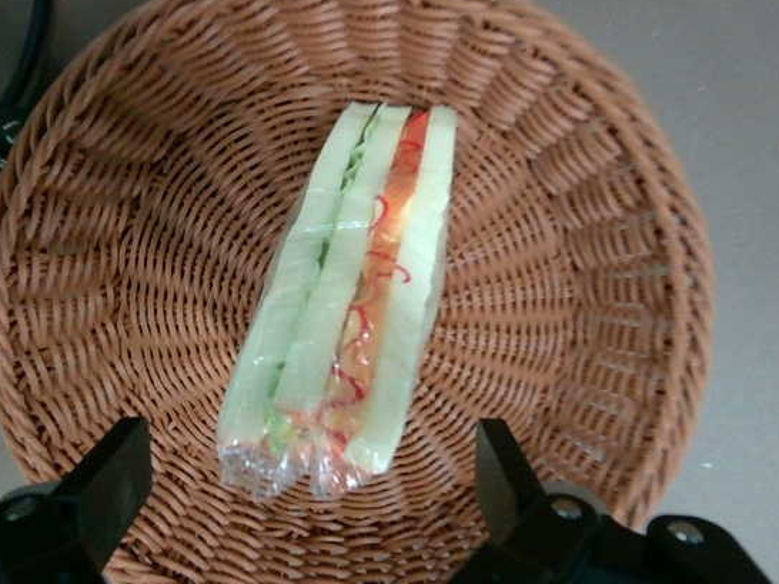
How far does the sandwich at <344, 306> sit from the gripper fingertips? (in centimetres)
4cm.
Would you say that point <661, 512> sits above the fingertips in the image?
No.
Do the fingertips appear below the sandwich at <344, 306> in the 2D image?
Yes.
